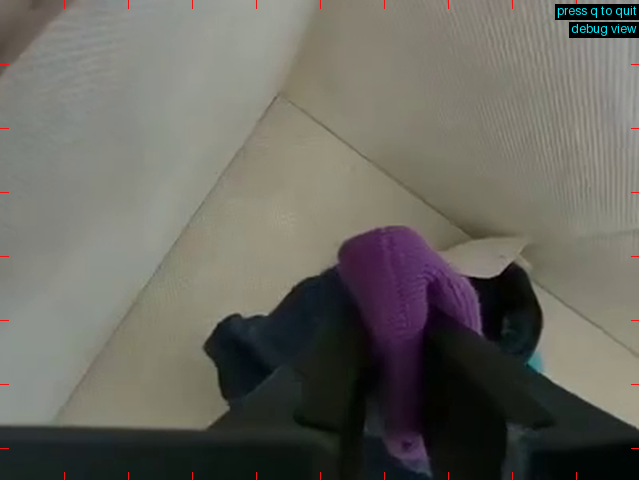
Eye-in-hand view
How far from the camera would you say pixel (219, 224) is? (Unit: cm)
about 26.1 cm
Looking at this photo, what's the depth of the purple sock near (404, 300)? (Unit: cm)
about 9.0 cm
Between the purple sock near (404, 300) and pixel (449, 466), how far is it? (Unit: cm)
about 2.7 cm
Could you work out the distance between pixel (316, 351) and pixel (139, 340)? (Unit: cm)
about 19.0 cm
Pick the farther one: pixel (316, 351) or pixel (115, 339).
pixel (115, 339)
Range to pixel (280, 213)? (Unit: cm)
about 26.9 cm
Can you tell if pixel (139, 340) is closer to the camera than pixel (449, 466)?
no
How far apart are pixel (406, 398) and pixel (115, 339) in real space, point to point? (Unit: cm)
about 19.0 cm
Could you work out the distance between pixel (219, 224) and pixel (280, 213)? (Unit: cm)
about 3.1 cm
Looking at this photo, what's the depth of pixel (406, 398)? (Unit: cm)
about 9.0 cm
